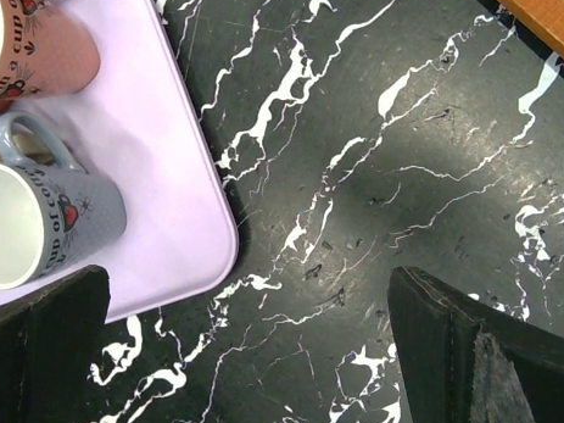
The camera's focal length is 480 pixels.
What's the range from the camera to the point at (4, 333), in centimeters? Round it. 9 centimeters
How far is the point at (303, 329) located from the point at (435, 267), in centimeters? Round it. 9 centimeters
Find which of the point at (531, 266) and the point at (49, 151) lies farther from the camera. The point at (49, 151)
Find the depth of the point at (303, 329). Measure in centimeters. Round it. 30 centimeters
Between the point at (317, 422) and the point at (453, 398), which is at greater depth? The point at (317, 422)
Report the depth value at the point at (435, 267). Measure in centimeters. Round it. 28 centimeters
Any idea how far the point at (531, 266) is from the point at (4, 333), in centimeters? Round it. 26 centimeters
